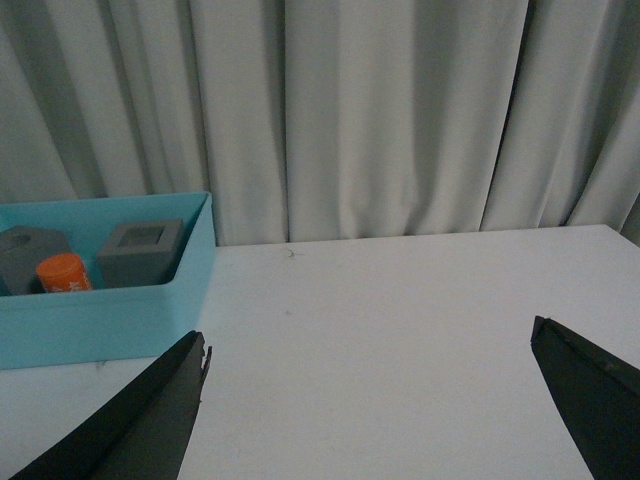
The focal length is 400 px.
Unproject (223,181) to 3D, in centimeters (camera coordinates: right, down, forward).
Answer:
(-14.4, -9.4, 59.1)

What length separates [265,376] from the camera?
428mm

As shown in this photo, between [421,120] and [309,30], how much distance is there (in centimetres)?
20.1

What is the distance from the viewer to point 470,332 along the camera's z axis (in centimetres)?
48.0

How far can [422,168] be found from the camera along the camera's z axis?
24.26 inches

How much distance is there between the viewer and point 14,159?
21.45 inches

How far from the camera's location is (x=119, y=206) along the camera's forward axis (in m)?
0.585

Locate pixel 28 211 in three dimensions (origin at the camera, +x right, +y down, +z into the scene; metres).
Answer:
(-0.425, -0.049, 0.574)

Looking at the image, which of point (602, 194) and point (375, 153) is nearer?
point (375, 153)

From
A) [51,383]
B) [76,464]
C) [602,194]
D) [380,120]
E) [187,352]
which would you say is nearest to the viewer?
[76,464]

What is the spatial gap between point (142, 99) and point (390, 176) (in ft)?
1.202

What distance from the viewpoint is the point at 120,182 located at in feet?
1.911

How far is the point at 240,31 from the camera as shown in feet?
1.604

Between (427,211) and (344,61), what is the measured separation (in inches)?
10.74

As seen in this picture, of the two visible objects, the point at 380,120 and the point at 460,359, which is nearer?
the point at 460,359

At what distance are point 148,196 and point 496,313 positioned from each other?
51.0 centimetres

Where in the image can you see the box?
(100,319)

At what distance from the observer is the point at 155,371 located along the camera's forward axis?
0.269 ft
